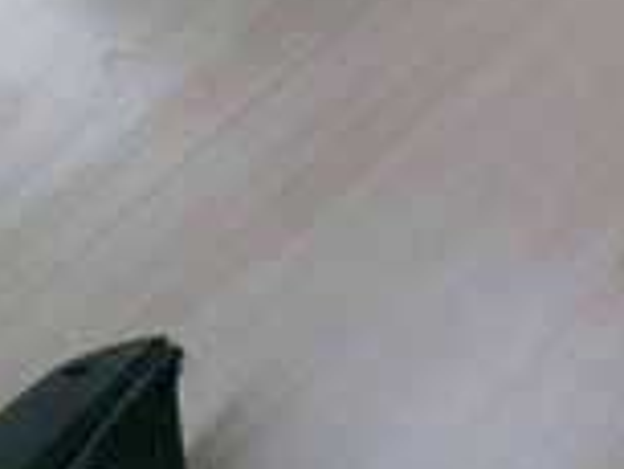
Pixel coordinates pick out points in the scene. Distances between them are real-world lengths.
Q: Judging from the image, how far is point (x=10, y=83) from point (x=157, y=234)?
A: approximately 4 centimetres
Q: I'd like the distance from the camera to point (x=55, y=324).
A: approximately 12 centimetres
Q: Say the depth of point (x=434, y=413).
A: approximately 11 centimetres
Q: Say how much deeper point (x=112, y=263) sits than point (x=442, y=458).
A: approximately 2 centimetres
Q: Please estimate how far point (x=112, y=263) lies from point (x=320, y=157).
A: approximately 3 centimetres
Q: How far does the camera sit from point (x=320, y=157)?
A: approximately 13 centimetres
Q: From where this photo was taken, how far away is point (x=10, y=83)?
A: approximately 14 centimetres
